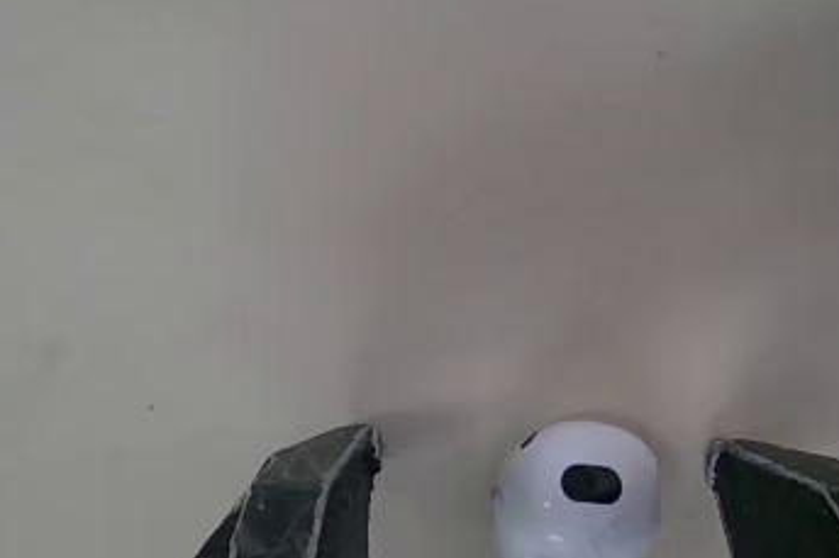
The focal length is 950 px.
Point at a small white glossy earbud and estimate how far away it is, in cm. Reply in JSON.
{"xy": [574, 490], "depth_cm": 10.3}
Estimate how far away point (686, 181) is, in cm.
10.1
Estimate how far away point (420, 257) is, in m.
0.103
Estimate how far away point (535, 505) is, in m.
0.104
